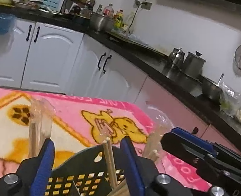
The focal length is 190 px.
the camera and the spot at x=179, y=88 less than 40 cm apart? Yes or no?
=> No
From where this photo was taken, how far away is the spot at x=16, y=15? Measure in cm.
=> 110.4
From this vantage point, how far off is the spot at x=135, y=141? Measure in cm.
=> 56.1
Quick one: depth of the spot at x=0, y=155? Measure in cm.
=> 30.1
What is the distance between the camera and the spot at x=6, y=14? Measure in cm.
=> 104.0
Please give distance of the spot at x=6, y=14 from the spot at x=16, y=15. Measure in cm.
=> 7.9
